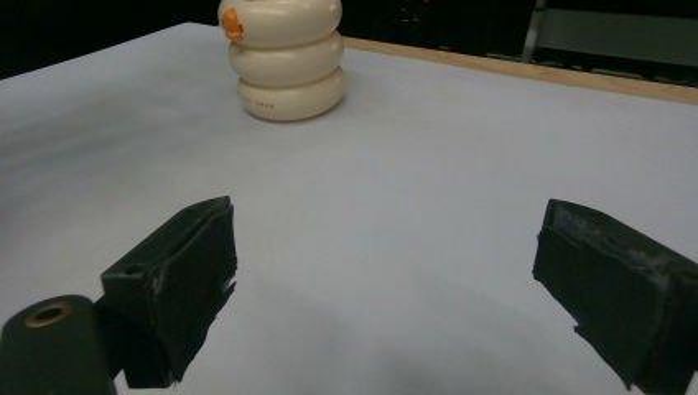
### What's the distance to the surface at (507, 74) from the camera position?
The camera is 386 millimeters from the surface at (507, 74).

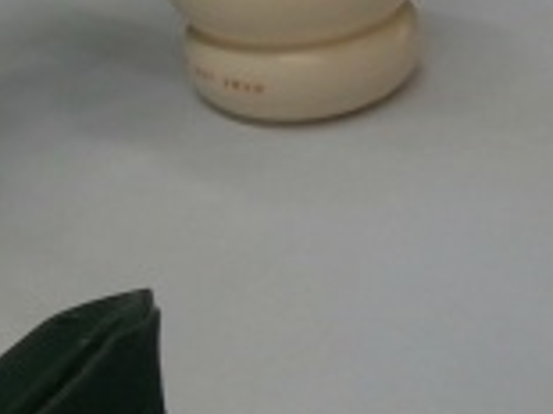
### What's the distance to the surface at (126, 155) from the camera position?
The camera is 326 millimeters from the surface at (126, 155).

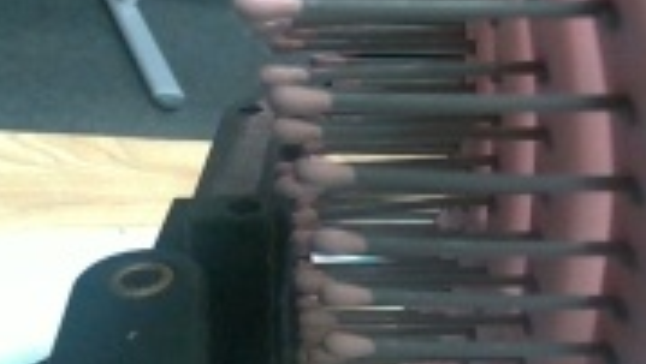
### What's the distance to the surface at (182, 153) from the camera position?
The camera is 510 millimeters from the surface at (182, 153).

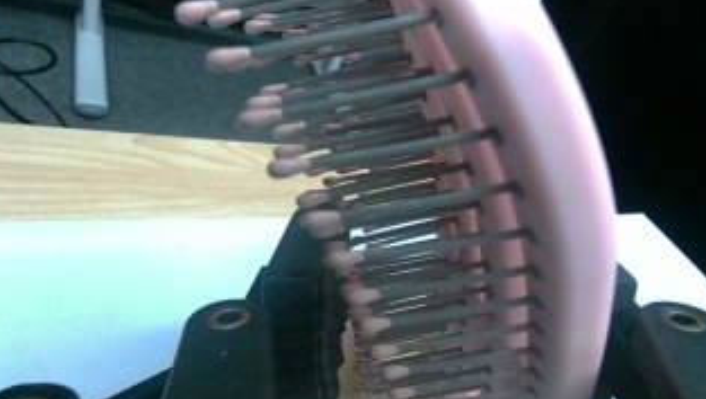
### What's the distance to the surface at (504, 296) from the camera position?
The camera is 68 millimeters from the surface at (504, 296).

